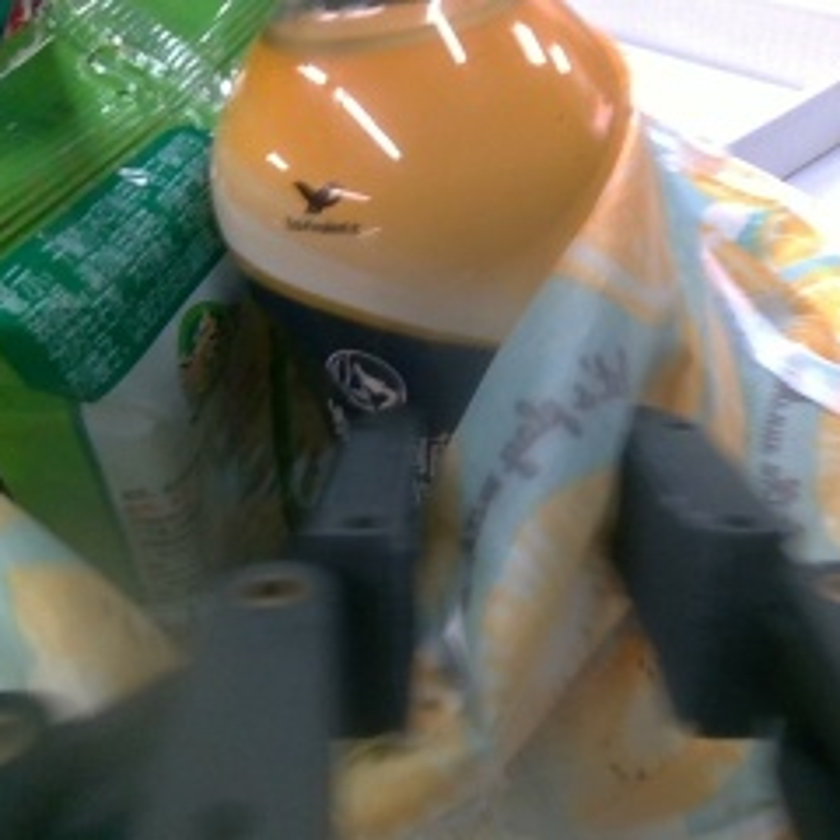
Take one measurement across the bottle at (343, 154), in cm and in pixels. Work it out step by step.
Physical size ≈ 3.9 cm
Edge pixels: (235, 90), (544, 275)
Size in the image = sqrt((544 - 235)^2 + (275 - 90)^2) = 360 px
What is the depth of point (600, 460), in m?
0.085
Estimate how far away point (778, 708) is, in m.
0.070
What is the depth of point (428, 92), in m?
0.074
